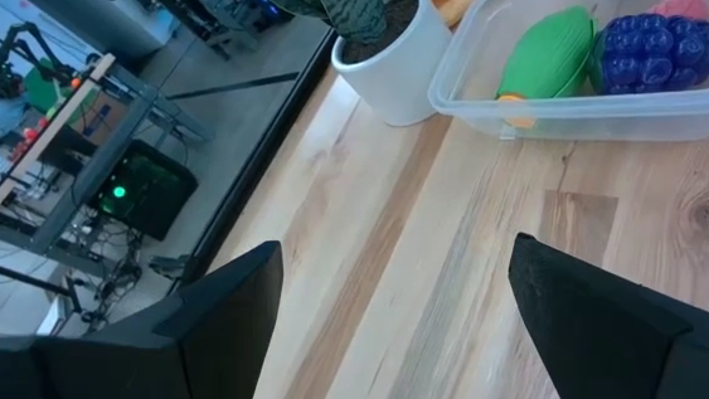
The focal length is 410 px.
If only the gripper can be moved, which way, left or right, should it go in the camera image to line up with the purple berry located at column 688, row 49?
Right.
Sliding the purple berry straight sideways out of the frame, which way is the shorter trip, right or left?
Right.
